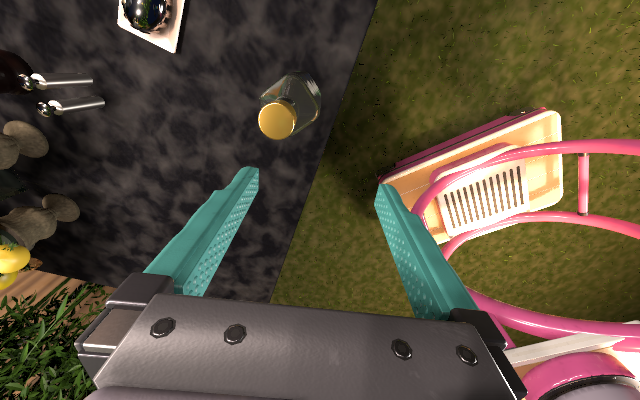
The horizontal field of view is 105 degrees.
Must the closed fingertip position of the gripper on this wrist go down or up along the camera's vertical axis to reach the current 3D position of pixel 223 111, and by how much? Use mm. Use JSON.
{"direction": "up", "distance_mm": 166}

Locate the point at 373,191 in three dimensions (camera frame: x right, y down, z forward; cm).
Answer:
(30.8, -4.9, 140.8)

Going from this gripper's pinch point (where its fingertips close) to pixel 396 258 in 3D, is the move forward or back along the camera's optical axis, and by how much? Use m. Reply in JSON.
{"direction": "back", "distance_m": 0.047}

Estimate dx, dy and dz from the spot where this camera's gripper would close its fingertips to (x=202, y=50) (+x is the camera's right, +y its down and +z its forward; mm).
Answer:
(-208, -258, 269)

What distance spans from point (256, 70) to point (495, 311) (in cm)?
71.8

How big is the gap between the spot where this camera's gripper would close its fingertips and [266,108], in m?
0.089

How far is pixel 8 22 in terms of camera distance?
1.380 ft

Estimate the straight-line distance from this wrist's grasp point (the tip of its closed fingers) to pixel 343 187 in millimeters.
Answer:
1239

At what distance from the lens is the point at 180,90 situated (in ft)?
1.536

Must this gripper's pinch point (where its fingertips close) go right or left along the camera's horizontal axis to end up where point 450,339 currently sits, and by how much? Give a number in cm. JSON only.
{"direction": "right", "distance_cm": 3.2}

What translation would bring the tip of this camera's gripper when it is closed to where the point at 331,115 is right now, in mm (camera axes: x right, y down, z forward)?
(24, -159, 319)

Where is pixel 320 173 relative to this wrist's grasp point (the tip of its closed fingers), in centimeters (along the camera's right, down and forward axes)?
(0.4, -13.8, 119.1)

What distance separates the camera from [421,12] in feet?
3.336

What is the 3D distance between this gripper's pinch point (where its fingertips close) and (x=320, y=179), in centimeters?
121.3

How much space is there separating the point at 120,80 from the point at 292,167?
1.179 feet

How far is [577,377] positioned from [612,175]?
1551mm

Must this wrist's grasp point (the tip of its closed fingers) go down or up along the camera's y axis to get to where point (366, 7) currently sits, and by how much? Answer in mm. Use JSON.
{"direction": "up", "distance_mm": 310}

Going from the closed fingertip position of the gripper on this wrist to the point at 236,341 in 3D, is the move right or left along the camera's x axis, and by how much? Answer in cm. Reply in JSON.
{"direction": "left", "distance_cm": 1.6}

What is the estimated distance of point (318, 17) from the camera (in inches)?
16.24

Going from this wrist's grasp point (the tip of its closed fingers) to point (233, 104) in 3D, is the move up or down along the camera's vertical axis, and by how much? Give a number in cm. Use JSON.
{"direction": "up", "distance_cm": 17.8}
